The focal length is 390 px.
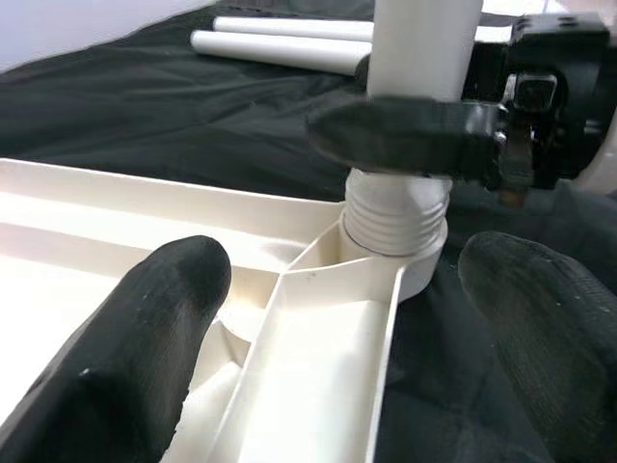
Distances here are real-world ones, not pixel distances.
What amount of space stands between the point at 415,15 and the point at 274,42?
343mm

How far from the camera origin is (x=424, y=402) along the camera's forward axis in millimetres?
166

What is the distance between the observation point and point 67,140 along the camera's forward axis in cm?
33.7

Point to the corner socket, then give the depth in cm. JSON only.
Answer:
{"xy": [385, 260], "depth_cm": 18.8}

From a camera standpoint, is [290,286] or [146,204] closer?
[290,286]

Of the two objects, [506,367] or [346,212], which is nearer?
[506,367]

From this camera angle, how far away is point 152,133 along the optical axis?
1.129 ft

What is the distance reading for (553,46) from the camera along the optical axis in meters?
0.128

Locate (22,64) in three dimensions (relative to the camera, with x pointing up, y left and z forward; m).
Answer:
(0.197, 0.344, 0.458)

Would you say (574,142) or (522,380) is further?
(574,142)

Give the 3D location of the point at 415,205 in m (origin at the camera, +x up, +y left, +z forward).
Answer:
(0.011, -0.046, 0.173)

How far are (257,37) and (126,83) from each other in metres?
0.155

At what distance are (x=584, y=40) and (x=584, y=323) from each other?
10.9cm

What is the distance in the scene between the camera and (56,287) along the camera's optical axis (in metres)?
0.209

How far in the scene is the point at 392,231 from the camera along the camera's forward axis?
0.180 meters

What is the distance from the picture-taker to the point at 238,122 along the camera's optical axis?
14.06 inches

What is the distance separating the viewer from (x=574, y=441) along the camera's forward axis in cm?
6.3

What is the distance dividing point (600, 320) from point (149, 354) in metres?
0.071
